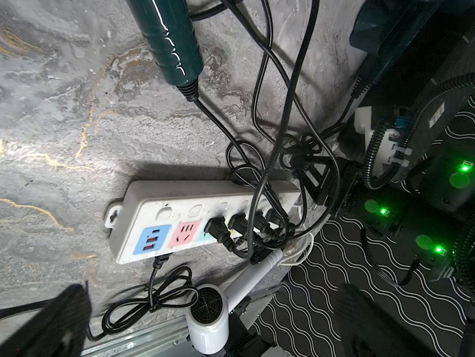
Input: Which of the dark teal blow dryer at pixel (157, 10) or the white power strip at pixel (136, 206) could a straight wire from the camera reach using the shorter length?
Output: The dark teal blow dryer.
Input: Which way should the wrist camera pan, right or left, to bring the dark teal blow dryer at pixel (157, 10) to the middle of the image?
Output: Left.
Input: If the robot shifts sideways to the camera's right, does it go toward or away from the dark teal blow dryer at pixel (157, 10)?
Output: Away from.
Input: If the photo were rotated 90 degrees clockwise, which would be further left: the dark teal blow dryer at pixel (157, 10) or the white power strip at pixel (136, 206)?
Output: The white power strip.
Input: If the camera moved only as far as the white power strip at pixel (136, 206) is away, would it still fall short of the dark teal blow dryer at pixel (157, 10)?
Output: No.
